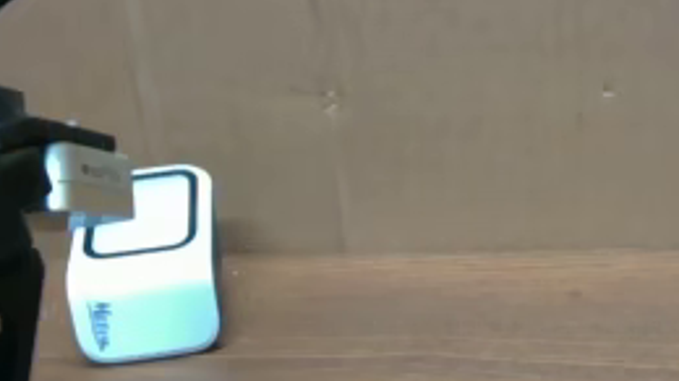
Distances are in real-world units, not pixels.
Question: need distance pixel 476,254 to pixel 382,40
A rough figure will do. Reply in plain English.
Answer: The Euclidean distance from pixel 476,254 to pixel 382,40 measures 169 mm.

Question: Between pixel 124,249 and pixel 105,66, what's the distance? A rough figure will do. Reply in plain English.
Answer: Measured in 3D, the distance from pixel 124,249 to pixel 105,66 is 184 mm.

Question: Pixel 124,249 closer than pixel 105,66? (yes/no)
Answer: yes

Question: From this vantage point, how far off is pixel 9,71? A rough figure will do. Reply in plain English.
Answer: Pixel 9,71 is at a depth of 678 mm.

Question: Estimate the distance between the camera and pixel 544,233. A rough figure will do. Reply in plain English.
Answer: In camera coordinates, pixel 544,233 has a depth of 617 mm.

Question: Give me the range from the camera to pixel 476,254. A rough figure will do. Reply in plain English.
Answer: Measured from the camera, pixel 476,254 is 627 mm away.

Question: Distance of pixel 257,225 from camera < 1100 mm? (yes/no)
Answer: yes

